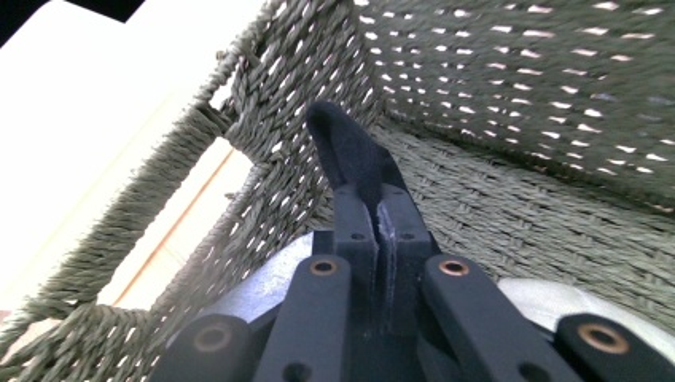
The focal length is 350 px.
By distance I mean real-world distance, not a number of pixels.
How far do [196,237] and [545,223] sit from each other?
22.2cm

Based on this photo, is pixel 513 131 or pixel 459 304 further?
pixel 513 131

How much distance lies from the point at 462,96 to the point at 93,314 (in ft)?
0.609

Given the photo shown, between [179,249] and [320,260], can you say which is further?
[179,249]

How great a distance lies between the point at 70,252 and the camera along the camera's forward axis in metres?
0.114

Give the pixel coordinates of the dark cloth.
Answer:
(351, 150)

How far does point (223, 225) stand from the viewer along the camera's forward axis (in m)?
0.160

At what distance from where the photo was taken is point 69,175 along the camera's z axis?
29.1 cm

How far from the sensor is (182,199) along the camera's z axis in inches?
10.09

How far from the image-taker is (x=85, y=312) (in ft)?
0.404

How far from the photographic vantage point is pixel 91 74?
34.4 centimetres

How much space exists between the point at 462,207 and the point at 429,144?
0.046 m

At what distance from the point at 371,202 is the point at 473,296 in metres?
0.045

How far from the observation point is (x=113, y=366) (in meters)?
0.145

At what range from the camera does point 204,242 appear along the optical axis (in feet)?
0.515

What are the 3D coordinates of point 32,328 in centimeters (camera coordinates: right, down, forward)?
(-10.1, 4.6, 11.4)

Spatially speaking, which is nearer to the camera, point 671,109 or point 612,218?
point 671,109

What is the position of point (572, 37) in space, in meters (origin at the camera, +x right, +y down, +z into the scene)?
(0.079, -0.051, 0.115)
